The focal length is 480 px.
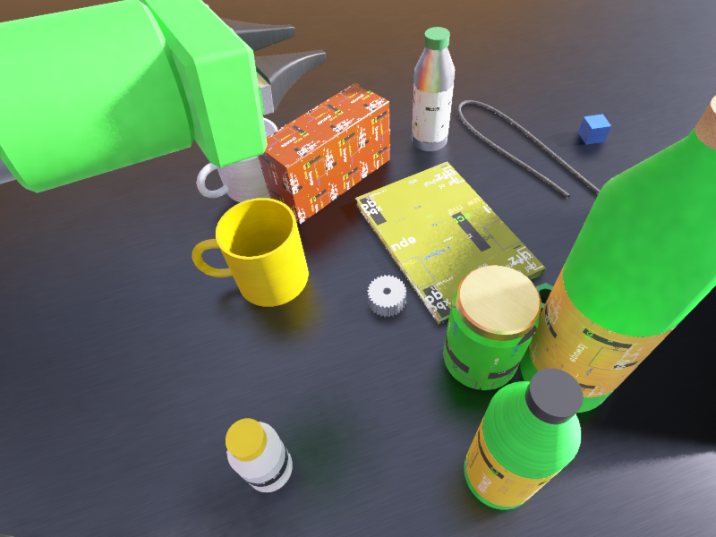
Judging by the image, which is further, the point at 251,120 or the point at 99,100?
the point at 251,120

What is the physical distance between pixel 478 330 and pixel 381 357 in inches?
5.56

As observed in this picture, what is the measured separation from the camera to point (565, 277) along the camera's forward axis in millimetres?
365

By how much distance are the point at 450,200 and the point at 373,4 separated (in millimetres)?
568

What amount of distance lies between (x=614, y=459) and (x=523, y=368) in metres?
0.11

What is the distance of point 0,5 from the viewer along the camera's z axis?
1.07 metres

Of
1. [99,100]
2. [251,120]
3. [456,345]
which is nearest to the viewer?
[99,100]

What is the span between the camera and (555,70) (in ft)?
2.61

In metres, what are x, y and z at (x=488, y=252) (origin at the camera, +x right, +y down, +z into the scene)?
(0.154, -0.019, 0.566)

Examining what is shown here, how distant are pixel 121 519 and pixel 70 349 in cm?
20.4

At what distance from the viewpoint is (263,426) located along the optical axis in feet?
1.31

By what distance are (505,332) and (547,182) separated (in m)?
0.33

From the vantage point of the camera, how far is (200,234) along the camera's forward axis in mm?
629

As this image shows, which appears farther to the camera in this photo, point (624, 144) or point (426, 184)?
point (624, 144)

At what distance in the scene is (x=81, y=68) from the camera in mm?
198

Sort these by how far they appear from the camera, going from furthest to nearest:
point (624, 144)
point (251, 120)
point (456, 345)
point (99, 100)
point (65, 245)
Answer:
point (624, 144) → point (65, 245) → point (456, 345) → point (251, 120) → point (99, 100)

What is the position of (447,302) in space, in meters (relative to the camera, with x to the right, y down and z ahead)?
(0.098, 0.038, 0.529)

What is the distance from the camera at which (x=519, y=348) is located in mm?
410

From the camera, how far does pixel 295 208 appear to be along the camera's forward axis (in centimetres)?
60.5

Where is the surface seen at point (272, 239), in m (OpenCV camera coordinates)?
(-0.104, -0.036, 0.586)

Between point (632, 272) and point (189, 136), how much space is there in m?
0.27

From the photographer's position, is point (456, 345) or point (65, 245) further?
point (65, 245)

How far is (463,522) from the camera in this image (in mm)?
414
